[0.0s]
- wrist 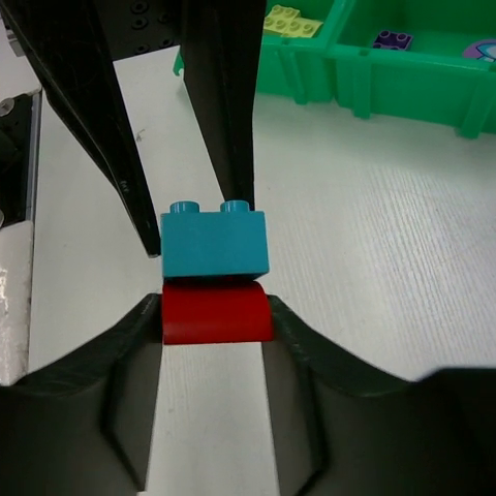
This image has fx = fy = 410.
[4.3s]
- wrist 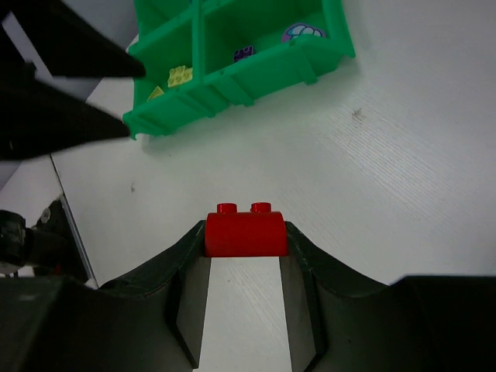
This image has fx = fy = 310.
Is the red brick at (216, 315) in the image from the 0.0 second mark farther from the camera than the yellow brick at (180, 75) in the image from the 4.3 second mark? No
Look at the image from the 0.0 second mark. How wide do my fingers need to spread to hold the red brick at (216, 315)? Approx. 1.8 centimetres
